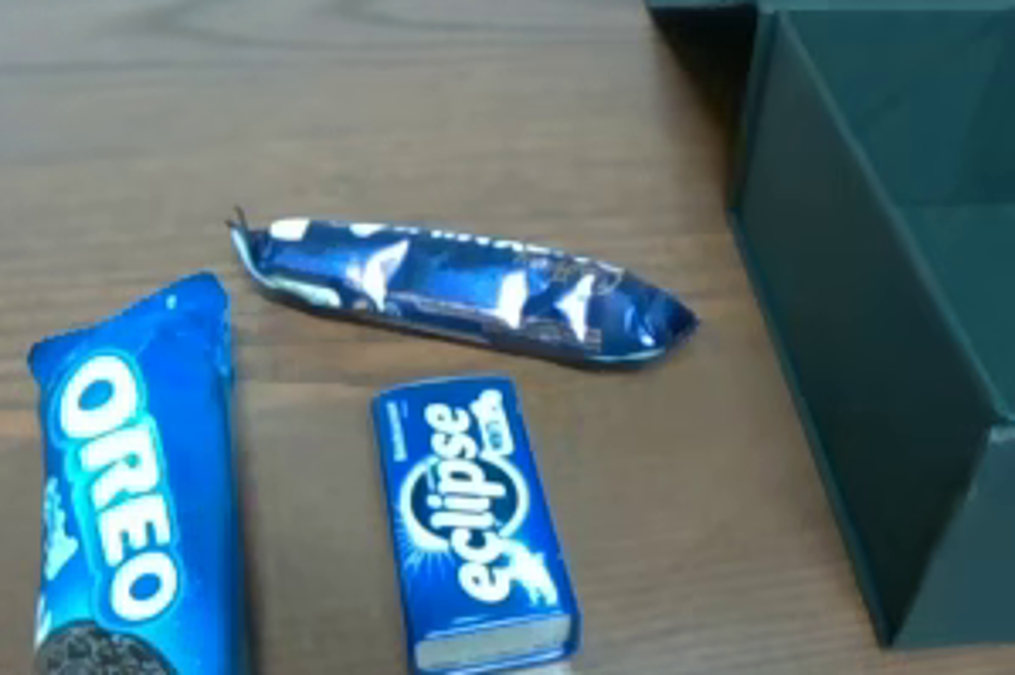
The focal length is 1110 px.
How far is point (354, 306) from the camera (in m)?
0.335
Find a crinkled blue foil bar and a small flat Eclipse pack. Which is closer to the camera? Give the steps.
Crinkled blue foil bar: at (459, 286), depth ~ 32.7 cm
Small flat Eclipse pack: at (473, 527), depth ~ 26.2 cm
Compare the depths: 26.2 < 32.7
Answer: small flat Eclipse pack
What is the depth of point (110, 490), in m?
0.247
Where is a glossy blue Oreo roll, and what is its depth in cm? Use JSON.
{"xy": [137, 635], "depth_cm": 21.8}
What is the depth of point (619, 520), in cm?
29.4
